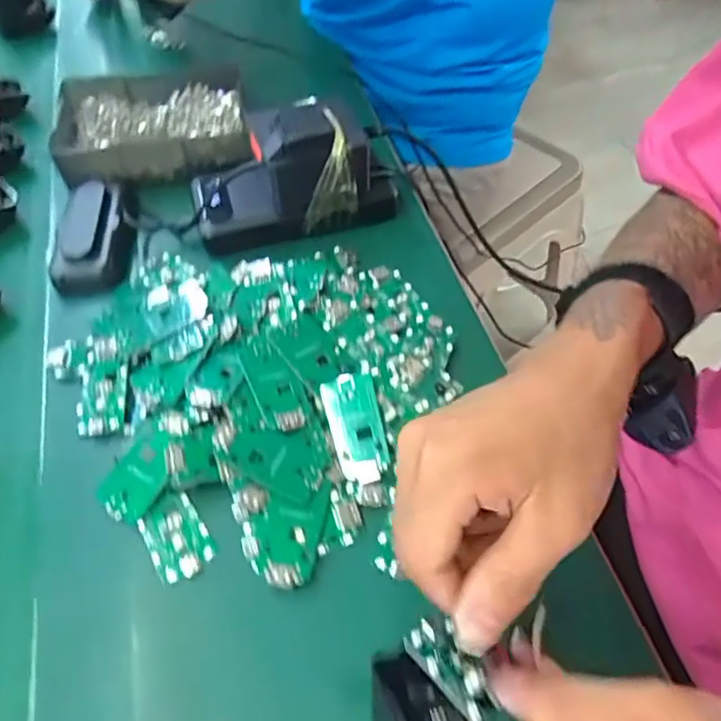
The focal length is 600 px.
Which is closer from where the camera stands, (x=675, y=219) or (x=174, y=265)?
(x=675, y=219)

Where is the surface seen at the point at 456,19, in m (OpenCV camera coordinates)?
(0.096, -0.339, 0.599)

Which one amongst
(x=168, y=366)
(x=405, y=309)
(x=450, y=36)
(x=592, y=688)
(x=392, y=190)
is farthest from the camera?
(x=450, y=36)

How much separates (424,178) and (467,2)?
18.2 cm

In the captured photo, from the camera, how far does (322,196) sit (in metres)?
0.45

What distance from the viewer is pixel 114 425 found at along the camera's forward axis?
369 millimetres

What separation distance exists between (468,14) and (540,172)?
32.3 centimetres

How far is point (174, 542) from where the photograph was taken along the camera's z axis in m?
0.33

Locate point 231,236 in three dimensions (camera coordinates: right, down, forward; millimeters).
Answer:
(-96, -93, 451)

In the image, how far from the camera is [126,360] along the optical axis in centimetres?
38.5

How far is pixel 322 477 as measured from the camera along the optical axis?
0.34 meters

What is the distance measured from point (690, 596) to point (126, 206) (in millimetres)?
474

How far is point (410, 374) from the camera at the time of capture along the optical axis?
37.3 centimetres

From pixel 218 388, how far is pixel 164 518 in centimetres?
8.1

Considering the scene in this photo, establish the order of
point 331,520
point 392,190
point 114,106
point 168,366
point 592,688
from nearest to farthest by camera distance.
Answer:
point 592,688 < point 331,520 < point 168,366 < point 392,190 < point 114,106

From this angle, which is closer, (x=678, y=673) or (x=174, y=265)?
(x=678, y=673)

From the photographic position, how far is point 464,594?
8.88 inches

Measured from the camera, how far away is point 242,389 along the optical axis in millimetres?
368

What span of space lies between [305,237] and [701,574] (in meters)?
0.36

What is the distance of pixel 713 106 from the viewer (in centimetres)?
35.2

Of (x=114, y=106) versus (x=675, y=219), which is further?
(x=114, y=106)

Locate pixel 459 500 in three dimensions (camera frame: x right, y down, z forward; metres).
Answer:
(0.036, 0.051, 0.221)

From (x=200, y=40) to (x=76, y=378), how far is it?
43.8 cm
